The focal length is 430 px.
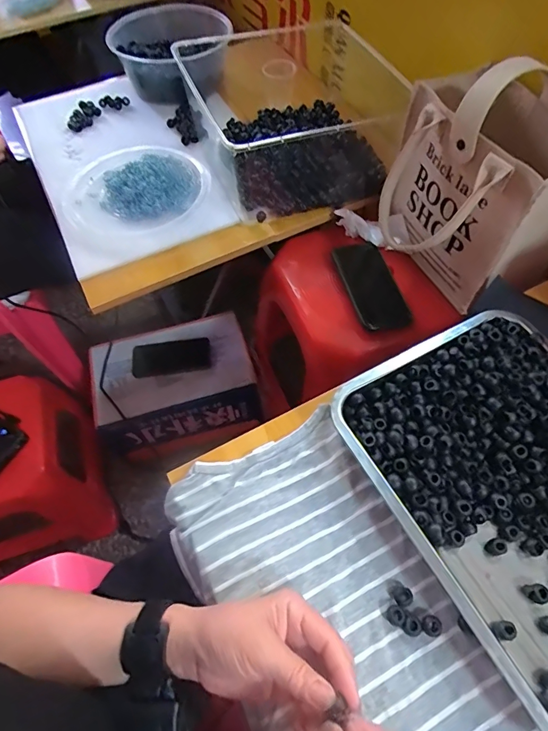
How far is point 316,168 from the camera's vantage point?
66.4 cm

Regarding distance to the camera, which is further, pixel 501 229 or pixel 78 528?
pixel 78 528

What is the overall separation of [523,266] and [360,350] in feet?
0.792

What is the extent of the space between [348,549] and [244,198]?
51.8cm

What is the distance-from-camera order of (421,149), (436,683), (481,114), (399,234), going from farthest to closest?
1. (399,234)
2. (421,149)
3. (481,114)
4. (436,683)

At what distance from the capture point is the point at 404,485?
1.287 ft

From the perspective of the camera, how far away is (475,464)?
0.408 meters

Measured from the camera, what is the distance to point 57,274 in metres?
0.806

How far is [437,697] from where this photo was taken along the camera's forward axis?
1.105 ft

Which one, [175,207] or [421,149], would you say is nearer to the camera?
[421,149]

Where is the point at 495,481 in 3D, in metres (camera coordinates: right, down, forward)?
(0.208, 0.109, 0.399)

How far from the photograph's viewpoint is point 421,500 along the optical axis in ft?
1.260

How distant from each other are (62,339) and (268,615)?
0.785 metres

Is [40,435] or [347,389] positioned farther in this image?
[40,435]

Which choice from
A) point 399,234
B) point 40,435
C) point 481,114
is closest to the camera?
point 481,114

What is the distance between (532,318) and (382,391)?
250 mm

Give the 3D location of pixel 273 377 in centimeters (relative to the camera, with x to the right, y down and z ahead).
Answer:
(-0.2, 3.0, 103.5)

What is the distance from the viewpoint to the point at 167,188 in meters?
0.684

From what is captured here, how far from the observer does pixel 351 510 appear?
41.0cm

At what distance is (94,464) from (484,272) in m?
0.820

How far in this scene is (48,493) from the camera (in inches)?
28.82

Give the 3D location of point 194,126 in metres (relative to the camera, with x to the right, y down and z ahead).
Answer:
(-0.143, -0.431, 0.768)

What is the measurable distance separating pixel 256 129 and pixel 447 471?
64.1cm
